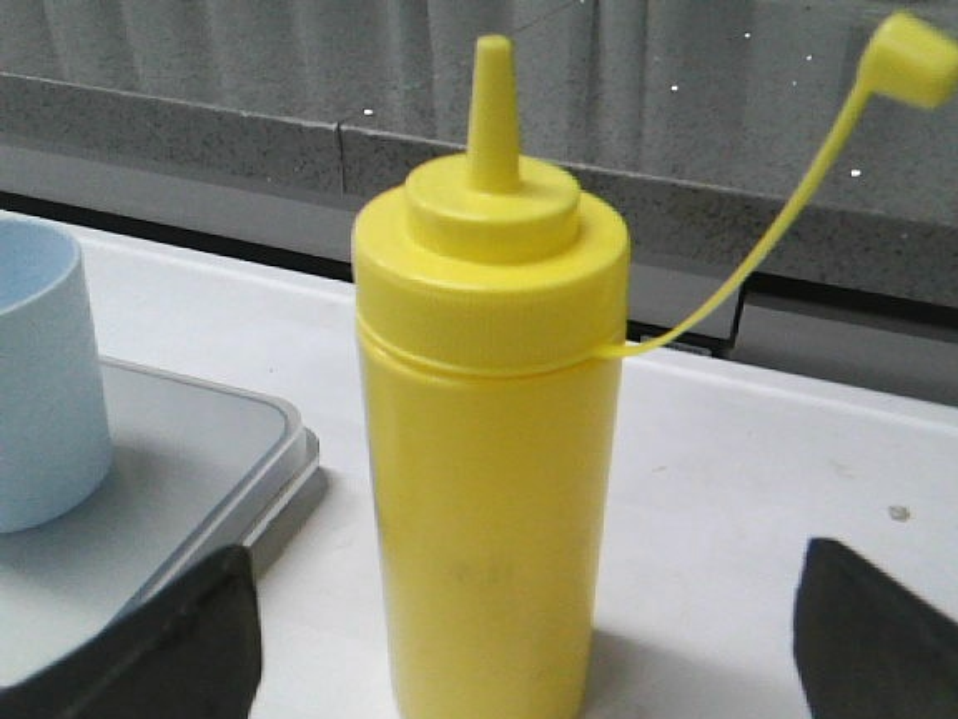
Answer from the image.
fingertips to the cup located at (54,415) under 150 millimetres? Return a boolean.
false
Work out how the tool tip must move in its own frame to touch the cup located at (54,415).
147 millimetres to the left, 27 millimetres down and 132 millimetres forward
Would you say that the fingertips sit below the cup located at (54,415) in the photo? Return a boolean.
true
